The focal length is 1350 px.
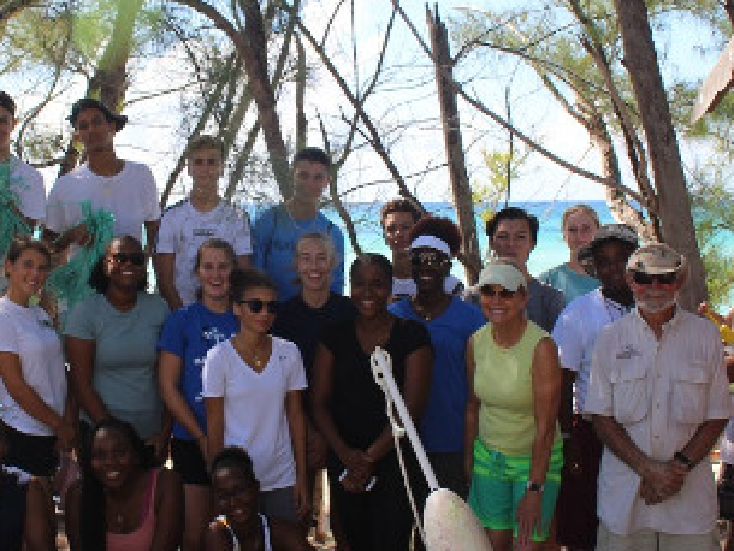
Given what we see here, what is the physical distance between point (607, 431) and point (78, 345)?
2.17 metres

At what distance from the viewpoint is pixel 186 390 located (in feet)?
18.3

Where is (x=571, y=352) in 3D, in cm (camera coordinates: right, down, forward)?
(81, 30, 544)

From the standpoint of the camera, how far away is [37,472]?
221 inches

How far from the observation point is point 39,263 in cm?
552

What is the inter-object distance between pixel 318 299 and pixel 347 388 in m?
0.43

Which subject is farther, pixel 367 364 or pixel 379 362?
pixel 367 364

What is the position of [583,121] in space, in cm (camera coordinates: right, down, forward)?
(161, -115, 1020)

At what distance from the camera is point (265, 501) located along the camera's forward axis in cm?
540

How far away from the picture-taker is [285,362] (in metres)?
5.39

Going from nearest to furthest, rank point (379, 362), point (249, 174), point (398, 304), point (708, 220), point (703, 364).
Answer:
point (379, 362), point (703, 364), point (398, 304), point (249, 174), point (708, 220)

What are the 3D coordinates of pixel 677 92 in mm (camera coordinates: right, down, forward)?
(2396, -1420, 10623)

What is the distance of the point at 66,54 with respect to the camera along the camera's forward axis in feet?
29.2

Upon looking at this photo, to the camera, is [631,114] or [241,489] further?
[631,114]

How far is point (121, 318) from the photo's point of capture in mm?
5617

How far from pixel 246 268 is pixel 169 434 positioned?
825 mm

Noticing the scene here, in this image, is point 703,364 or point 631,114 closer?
point 703,364

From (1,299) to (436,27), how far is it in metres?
4.05

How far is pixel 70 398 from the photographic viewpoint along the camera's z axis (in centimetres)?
569

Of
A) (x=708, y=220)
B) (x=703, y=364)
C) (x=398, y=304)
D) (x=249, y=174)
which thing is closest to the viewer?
(x=703, y=364)

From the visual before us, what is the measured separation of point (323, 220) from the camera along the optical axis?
6188 mm

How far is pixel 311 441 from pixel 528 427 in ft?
3.23

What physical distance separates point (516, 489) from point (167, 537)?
136cm
